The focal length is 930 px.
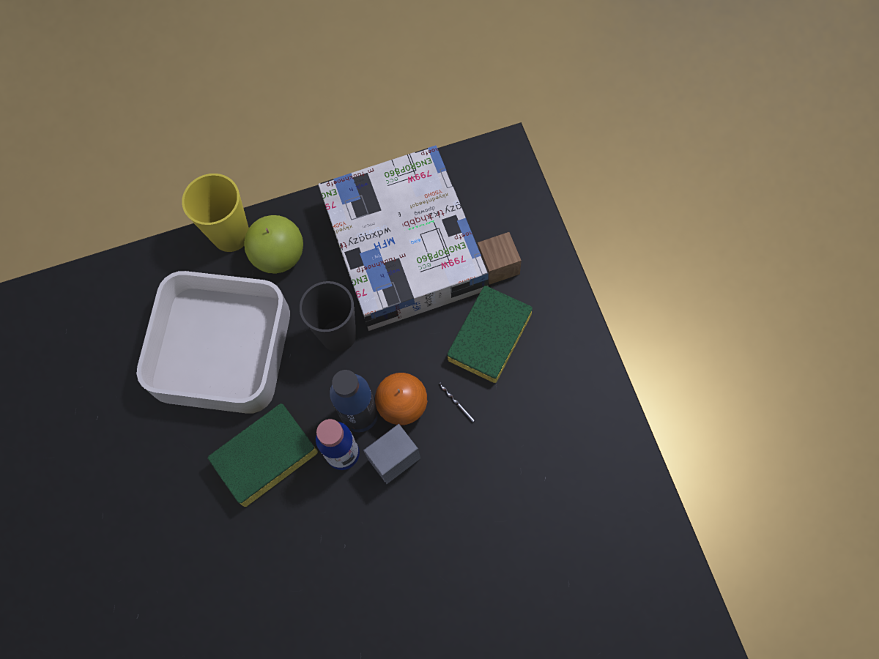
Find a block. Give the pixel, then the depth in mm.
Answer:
(392, 453), 1132 mm

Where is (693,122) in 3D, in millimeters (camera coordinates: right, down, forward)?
(573, -467, 2103)

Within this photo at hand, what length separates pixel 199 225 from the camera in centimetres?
120.9

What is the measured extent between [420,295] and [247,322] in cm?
24.4

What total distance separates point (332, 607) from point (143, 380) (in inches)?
14.70

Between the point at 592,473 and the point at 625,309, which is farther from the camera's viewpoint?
the point at 625,309

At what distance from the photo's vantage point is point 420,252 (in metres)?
1.223

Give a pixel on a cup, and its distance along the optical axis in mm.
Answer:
(329, 313), 1232 mm

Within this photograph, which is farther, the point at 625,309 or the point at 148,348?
the point at 625,309

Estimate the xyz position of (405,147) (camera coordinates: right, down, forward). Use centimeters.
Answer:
(-7.7, -41.2, 211.1)

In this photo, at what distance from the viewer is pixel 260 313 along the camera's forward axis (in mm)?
1262

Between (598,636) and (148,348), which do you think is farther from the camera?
(148,348)

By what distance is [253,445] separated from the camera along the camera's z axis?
3.835 ft

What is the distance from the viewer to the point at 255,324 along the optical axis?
125.7 cm

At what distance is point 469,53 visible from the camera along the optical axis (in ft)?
7.193

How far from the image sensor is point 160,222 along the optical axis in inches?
81.50

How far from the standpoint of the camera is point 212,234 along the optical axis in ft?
4.048

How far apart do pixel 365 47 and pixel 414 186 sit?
1.074m

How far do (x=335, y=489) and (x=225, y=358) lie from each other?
0.768ft
